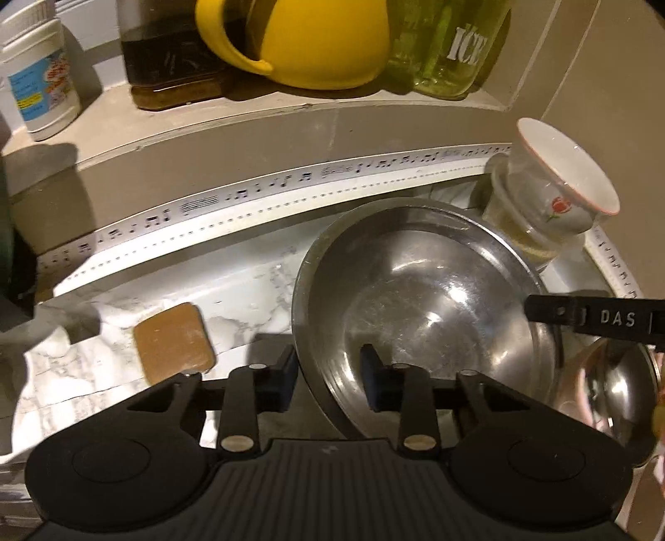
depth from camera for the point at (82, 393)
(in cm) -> 16.0
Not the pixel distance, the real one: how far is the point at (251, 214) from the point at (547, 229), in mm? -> 224
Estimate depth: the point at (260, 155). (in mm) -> 170
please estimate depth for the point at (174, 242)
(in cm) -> 17.3
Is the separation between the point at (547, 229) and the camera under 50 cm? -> yes
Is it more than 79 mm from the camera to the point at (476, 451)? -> no
